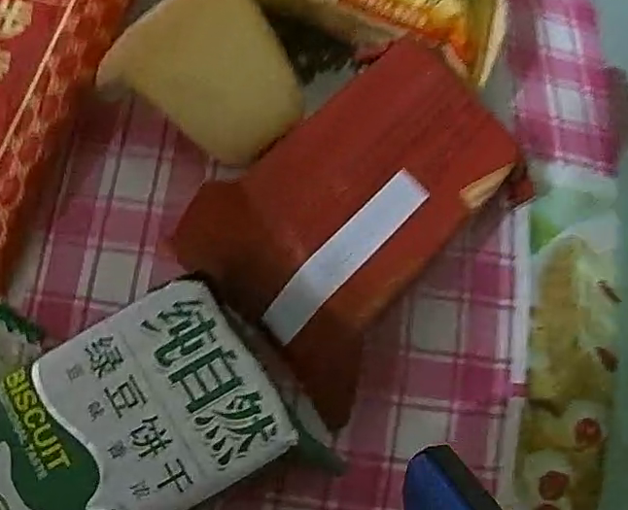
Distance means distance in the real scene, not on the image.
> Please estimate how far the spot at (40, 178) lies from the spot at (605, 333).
15.3 cm
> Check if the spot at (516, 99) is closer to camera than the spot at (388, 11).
No
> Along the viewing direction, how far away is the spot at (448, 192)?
12.7 cm
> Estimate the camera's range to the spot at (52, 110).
13.3 cm
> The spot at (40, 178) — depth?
13.4 cm
